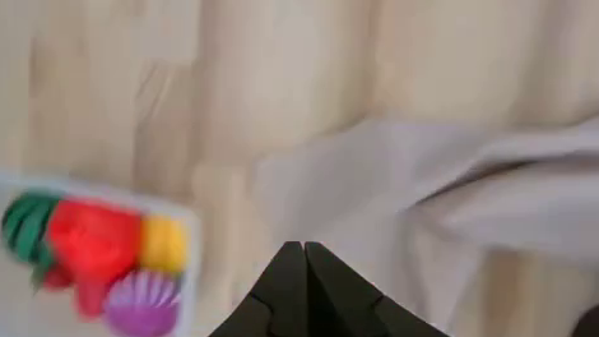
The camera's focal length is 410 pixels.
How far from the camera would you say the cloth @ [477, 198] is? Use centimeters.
29.1
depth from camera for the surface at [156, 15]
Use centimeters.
32.3
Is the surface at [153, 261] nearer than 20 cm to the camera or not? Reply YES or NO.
NO
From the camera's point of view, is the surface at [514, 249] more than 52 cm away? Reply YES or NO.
NO
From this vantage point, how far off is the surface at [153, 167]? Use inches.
13.2
